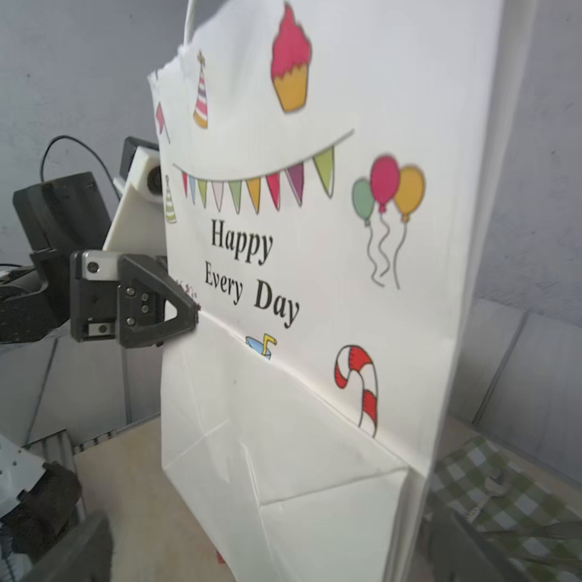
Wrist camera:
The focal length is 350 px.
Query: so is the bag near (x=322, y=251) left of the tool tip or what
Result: nope
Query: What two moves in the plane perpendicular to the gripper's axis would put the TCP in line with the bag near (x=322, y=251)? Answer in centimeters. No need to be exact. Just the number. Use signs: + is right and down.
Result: [2, -5]
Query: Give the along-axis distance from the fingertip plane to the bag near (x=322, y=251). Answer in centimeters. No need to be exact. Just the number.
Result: 7
